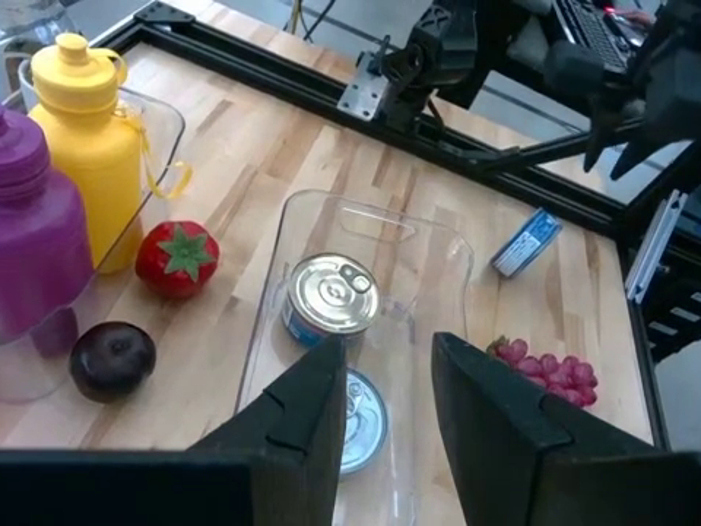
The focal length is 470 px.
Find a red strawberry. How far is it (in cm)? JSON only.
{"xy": [178, 250], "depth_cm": 38.4}
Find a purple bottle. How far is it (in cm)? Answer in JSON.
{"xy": [10, 205], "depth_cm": 25.7}
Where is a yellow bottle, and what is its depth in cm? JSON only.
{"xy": [94, 133], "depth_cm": 31.5}
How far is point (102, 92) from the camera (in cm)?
29.9
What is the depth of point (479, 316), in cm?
51.7
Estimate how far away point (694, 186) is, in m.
0.613
